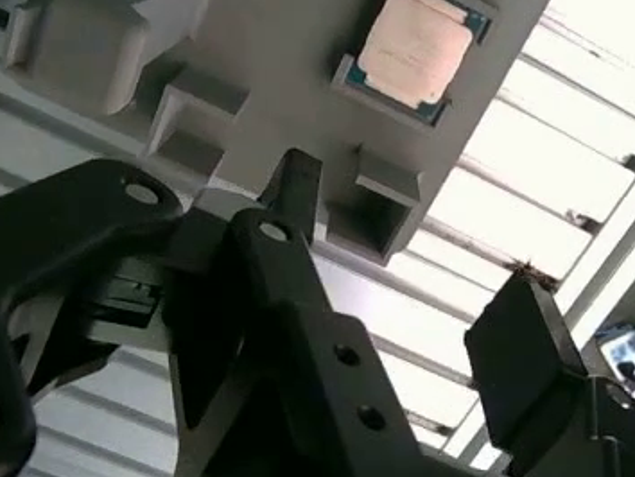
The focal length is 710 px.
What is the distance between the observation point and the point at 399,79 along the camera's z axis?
33.1 cm

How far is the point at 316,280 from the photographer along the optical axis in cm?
10.5

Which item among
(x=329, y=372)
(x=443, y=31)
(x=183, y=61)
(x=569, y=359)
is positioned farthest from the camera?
(x=183, y=61)

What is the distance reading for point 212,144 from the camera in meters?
0.364

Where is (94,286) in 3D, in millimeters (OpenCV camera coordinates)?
(-31, 7, 100)

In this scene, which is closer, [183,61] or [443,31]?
[443,31]

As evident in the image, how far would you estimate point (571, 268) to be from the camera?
38.9 centimetres

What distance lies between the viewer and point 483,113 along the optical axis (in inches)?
13.80

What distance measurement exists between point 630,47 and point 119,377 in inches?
13.36

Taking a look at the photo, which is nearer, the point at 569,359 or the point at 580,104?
the point at 569,359

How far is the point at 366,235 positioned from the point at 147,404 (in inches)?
7.44

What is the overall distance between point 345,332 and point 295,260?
0.063 ft

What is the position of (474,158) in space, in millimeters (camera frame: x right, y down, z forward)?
(81, -41, 365)

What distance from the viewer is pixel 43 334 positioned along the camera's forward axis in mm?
90

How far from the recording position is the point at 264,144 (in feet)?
1.192

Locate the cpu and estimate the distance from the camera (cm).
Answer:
(415, 49), 32.5 cm

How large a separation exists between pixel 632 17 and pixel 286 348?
1.031ft

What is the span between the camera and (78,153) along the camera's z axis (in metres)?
0.380
